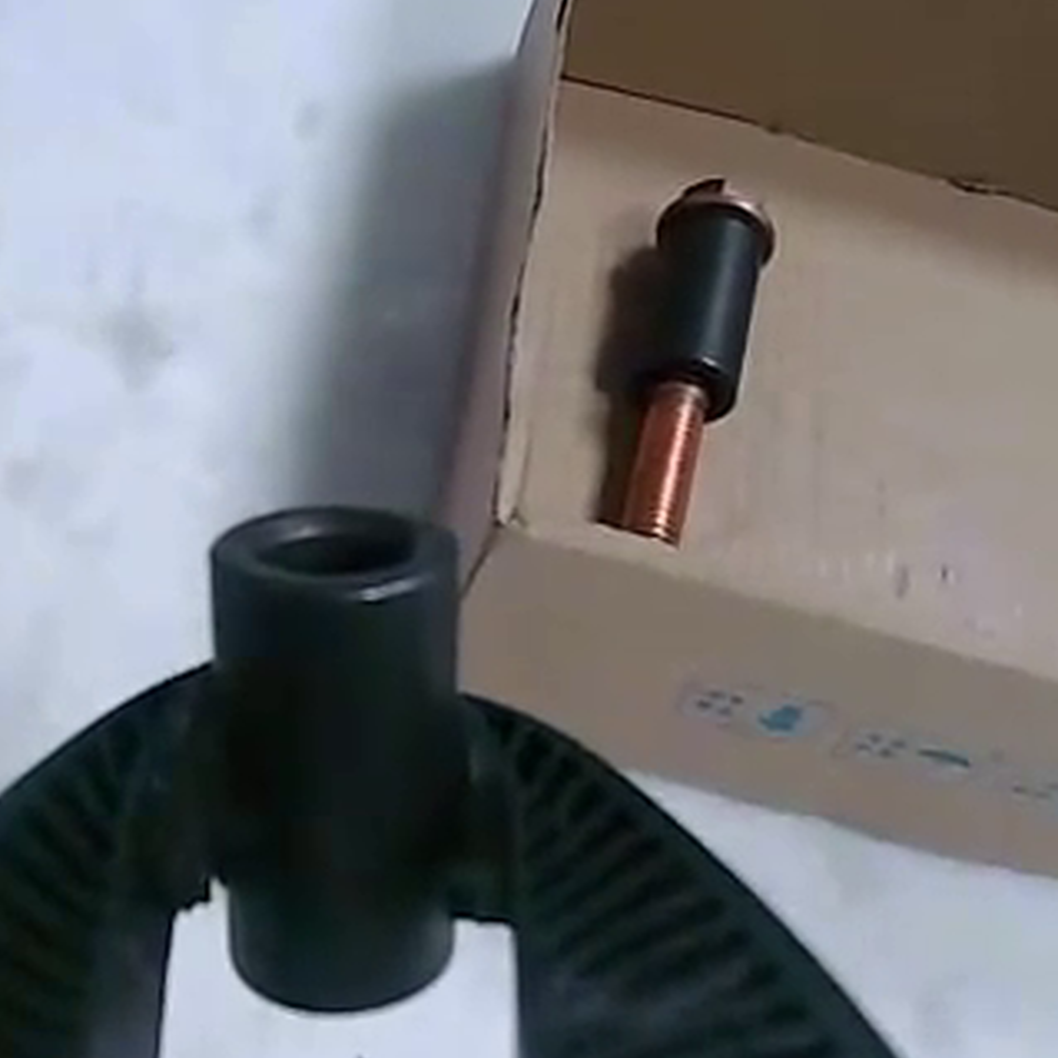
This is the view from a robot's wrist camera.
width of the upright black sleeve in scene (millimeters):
22
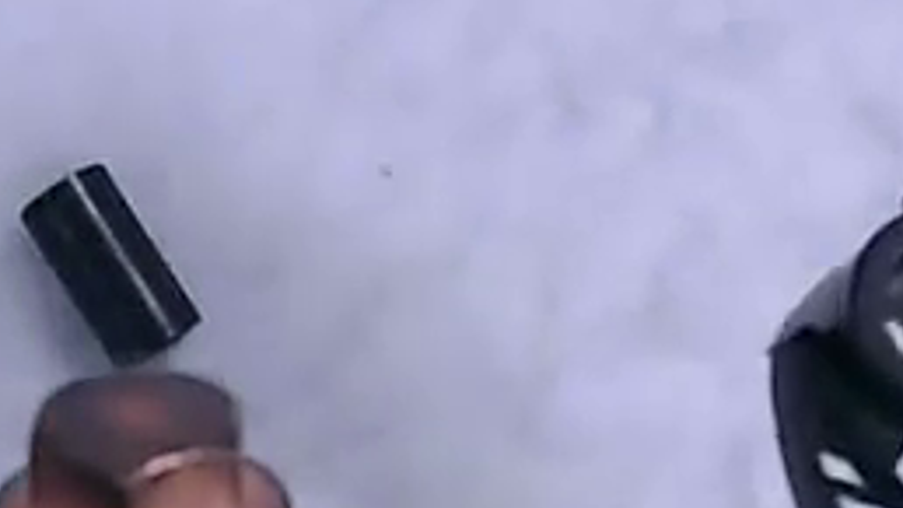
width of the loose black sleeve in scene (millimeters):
17
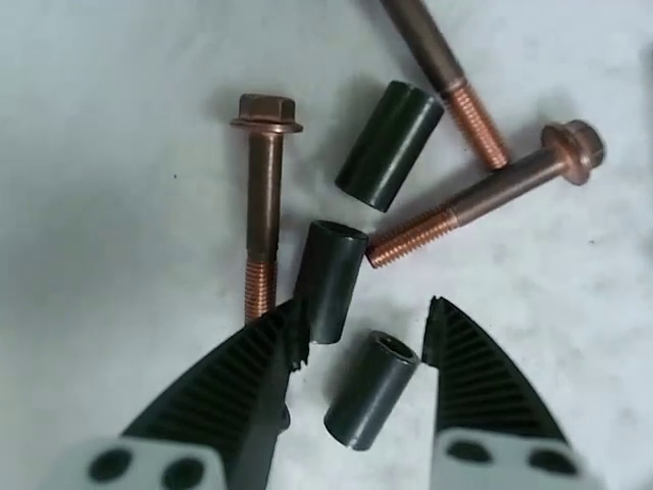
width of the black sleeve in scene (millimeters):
16
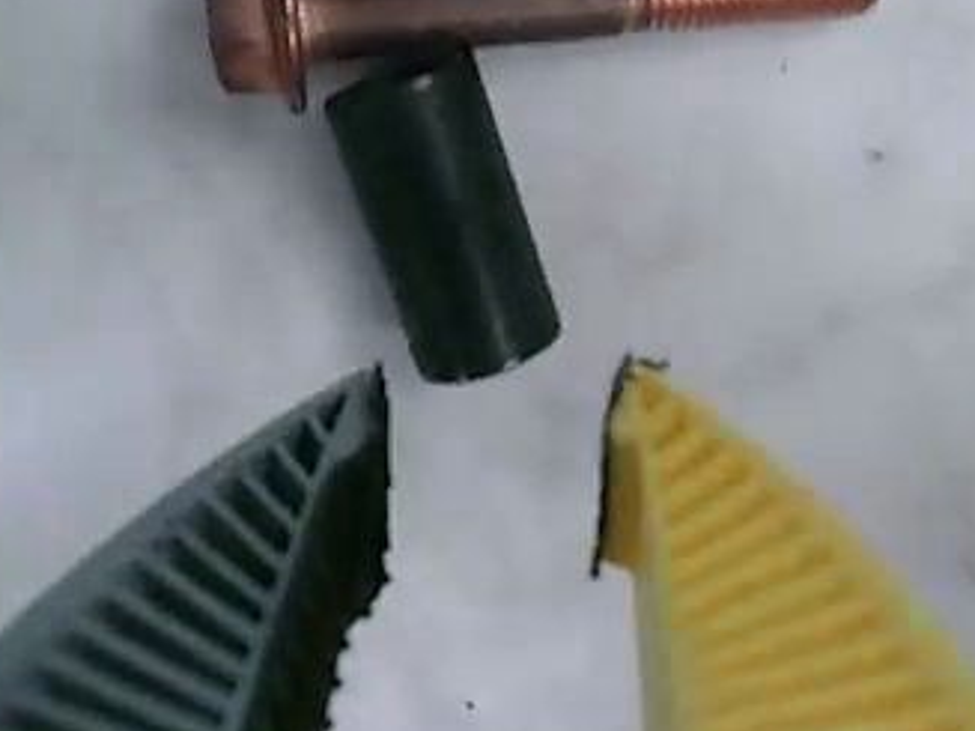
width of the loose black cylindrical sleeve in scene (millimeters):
17
